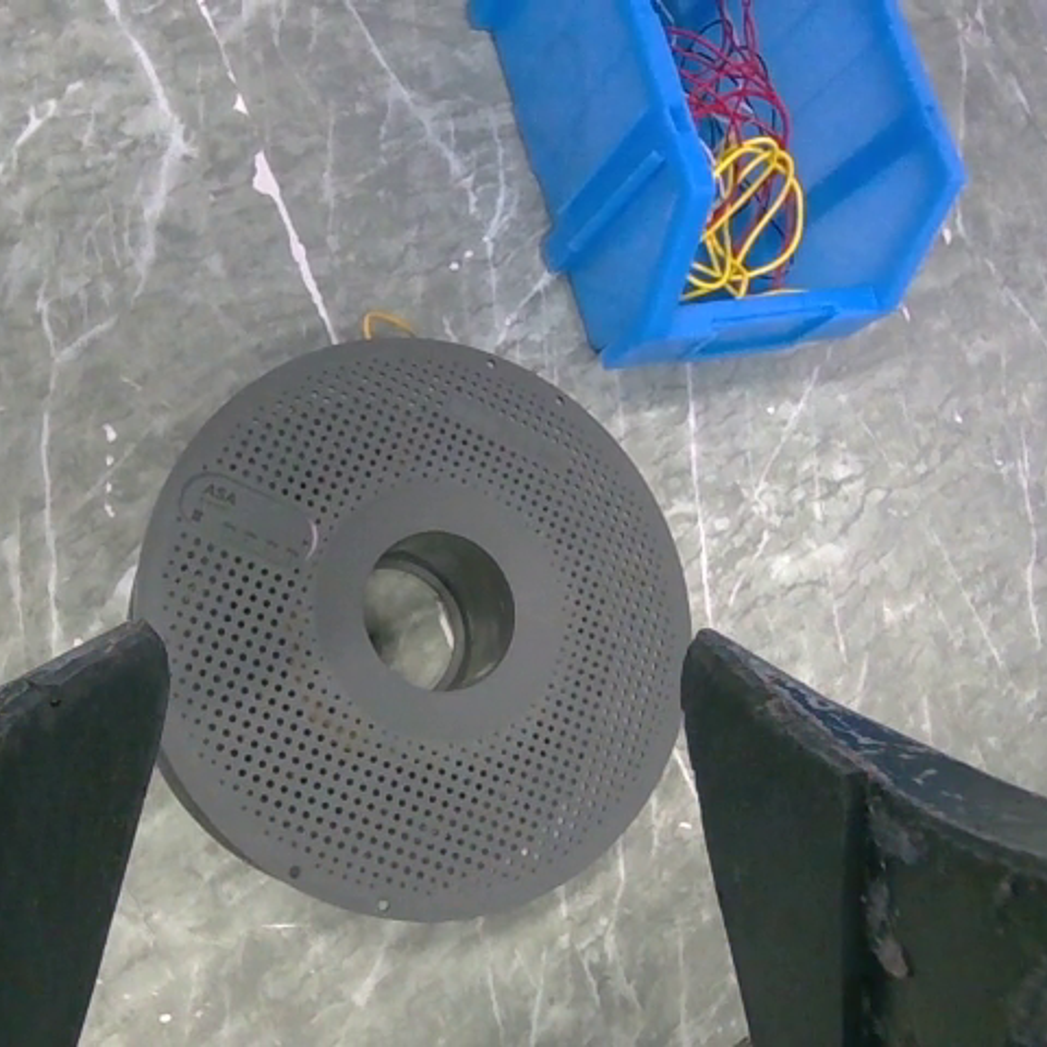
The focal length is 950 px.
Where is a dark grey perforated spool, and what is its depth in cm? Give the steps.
Position in the image: (419, 801)
Edge pixels: (361, 344), (467, 915)
Span in pixels = sqrt((467 - 361)**2 + (915 - 344)**2) = 581 px
Physical span ~ 19.5 cm
Distance = focal length * physical span / span in pixels = 950 * 19.5 / 581 = 31.9 cm
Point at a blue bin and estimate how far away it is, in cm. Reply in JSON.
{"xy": [587, 64], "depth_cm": 40.3}
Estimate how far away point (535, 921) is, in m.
0.375
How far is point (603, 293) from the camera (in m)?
0.428
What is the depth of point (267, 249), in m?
0.404
